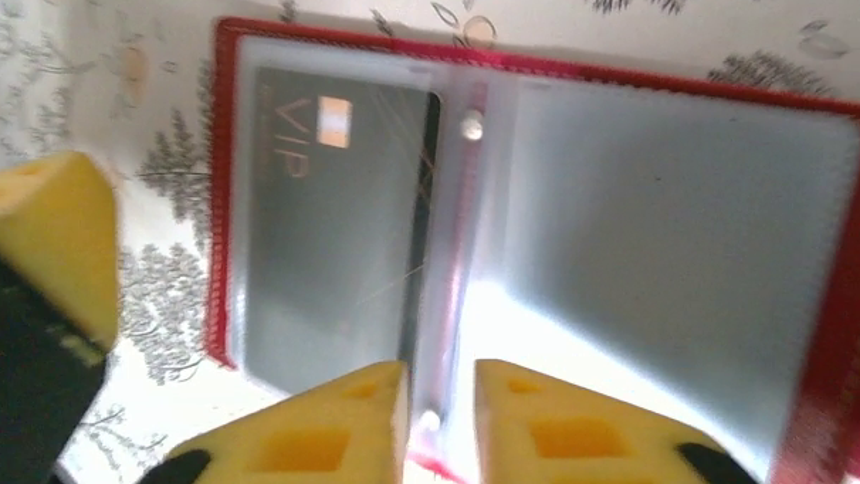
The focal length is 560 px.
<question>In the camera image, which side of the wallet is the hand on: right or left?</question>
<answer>Left.</answer>
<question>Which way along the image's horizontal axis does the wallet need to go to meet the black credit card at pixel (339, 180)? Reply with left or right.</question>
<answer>Left.</answer>
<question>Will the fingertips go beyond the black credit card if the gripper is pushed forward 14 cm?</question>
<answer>Yes.</answer>
